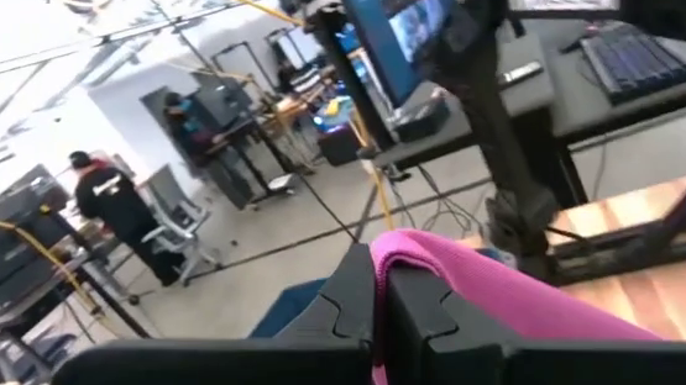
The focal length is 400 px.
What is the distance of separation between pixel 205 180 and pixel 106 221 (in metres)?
1.127

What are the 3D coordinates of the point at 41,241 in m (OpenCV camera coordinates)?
(-1.599, 0.259, 2.088)

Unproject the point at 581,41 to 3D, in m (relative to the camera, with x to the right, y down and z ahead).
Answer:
(0.684, -0.434, 1.142)

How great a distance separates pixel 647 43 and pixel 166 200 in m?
3.570

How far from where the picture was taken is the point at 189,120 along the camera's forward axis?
13.185 feet

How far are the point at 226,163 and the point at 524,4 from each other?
414.2 cm

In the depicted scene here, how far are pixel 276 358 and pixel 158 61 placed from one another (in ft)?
15.237

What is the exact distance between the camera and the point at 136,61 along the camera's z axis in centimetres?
394.5

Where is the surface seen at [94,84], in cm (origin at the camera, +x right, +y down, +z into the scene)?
(-237.8, -103.5, 377.4)

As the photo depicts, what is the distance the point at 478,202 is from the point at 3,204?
2.559 meters

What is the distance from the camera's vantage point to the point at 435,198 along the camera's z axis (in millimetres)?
2686

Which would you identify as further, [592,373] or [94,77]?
[94,77]

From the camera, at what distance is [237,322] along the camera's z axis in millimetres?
2711

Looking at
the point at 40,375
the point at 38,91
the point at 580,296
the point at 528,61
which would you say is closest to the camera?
the point at 580,296

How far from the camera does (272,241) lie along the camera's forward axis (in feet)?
11.737

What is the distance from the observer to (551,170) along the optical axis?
0.906 meters

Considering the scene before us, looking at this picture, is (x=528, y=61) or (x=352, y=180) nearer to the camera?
(x=528, y=61)

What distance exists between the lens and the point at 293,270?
293.1cm

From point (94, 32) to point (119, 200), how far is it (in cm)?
160.4

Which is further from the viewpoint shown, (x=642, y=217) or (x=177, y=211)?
(x=177, y=211)

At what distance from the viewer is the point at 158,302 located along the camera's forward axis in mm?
3724

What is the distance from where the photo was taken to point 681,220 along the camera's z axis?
510 mm

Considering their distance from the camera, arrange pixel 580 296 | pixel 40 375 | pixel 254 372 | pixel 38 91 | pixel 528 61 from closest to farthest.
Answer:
pixel 254 372 < pixel 580 296 < pixel 528 61 < pixel 40 375 < pixel 38 91
